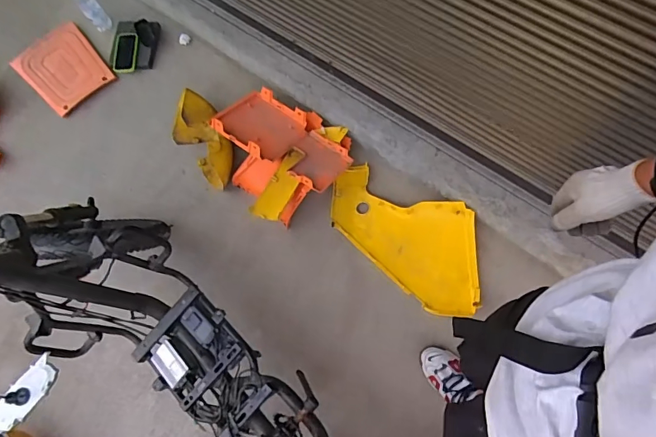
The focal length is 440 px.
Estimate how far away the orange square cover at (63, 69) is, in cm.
160.0
